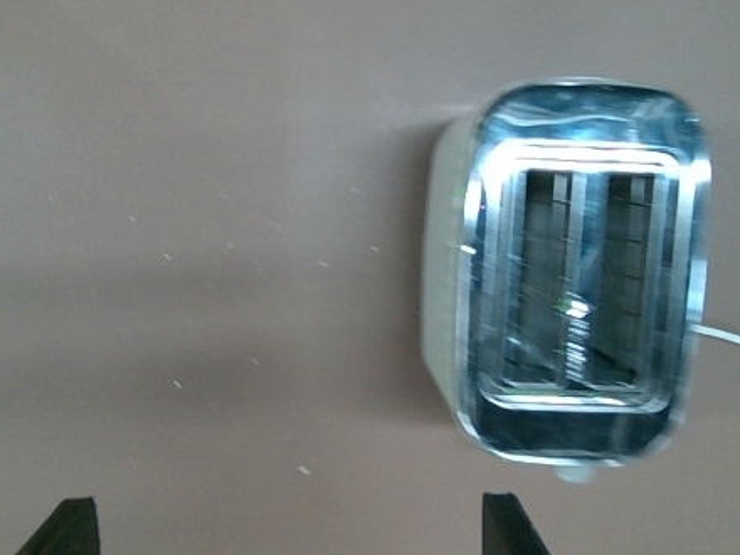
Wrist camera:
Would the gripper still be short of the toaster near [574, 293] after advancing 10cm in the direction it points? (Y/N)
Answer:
Y.
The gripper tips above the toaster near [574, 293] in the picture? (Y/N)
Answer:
N.
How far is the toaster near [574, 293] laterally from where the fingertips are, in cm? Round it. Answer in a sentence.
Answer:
The TCP must translate sideways to align with the toaster near [574, 293], by 17cm right.
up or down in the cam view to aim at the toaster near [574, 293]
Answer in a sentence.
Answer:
For the fingers to point right at the toaster near [574, 293], the wrist-cam view says move up.
